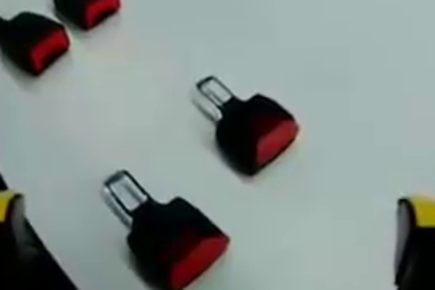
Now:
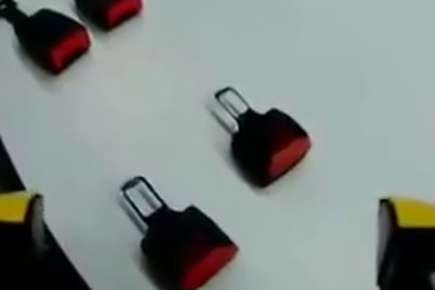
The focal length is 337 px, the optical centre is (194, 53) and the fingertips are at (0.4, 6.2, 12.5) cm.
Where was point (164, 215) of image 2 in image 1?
[150, 209]
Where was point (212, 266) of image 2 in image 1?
[203, 260]
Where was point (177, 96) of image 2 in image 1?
[159, 89]
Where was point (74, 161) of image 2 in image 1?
[56, 159]
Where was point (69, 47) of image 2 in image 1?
[48, 47]
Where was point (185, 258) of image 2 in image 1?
[173, 252]
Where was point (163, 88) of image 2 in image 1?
[144, 82]
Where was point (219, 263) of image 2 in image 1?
[210, 256]
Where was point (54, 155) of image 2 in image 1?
[37, 154]
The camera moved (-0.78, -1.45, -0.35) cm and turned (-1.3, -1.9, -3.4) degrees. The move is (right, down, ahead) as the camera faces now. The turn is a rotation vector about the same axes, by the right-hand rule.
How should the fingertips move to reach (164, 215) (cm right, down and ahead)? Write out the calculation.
In image 1: (150, 209)
Lens distortion: too large to triangulate
Depth ≈ 20.4 cm
Right of the camera ≈ -2.0 cm
Down from the camera ≈ 10.8 cm
Offset = (right, down, depth) - fingertips = (-2.0, 10.8, 20.4) - (0.4, 6.2, 12.5) = (-2.4, 4.6, 7.9) cm
Between the fingers? no
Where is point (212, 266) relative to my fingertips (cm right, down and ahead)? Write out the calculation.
In image 1: (203, 260)
Lens distortion: too large to triangulate
Depth ≈ 17.9 cm
Right of the camera ≈ 1.1 cm
Down from the camera ≈ 13.3 cm
Offset = (right, down, depth) - fingertips = (1.1, 13.3, 17.9) - (0.4, 6.2, 12.5) = (0.7, 7.1, 5.4) cm
Between the fingers? no
